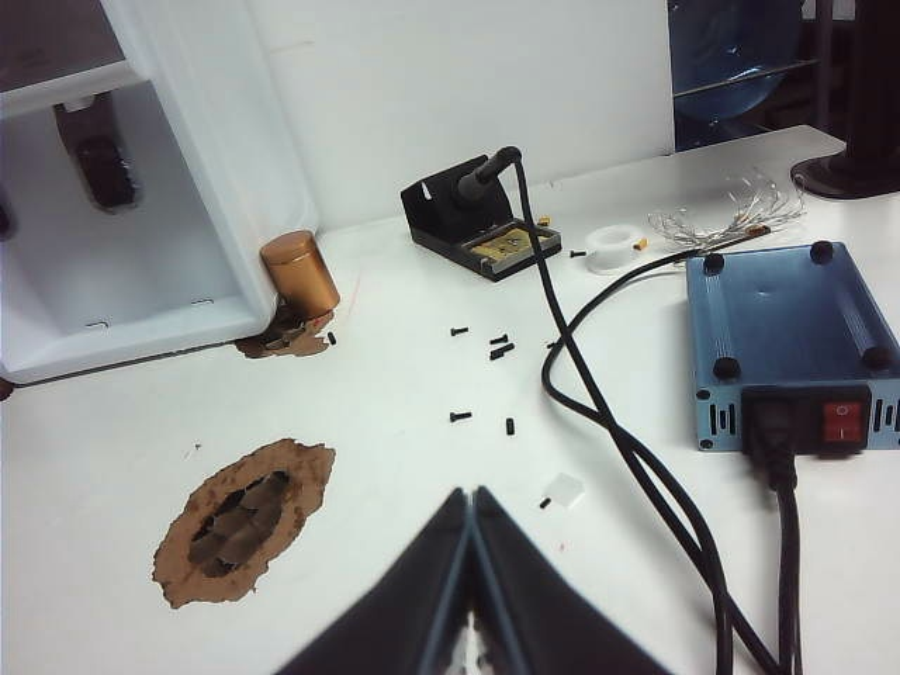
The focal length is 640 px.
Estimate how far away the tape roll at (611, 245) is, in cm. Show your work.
Actual size: about 3.8 cm
Edge pixels: (588, 253), (637, 241)
Apparent size = sqrt((637 - 588)^2 + (253 - 241)^2) = 50 px
Depth = focal length * actual size / apparent size = 640 * 3.8 / 50 = 48.6 cm
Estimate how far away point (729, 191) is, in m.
0.60
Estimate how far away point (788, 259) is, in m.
0.39
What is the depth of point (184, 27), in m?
0.48
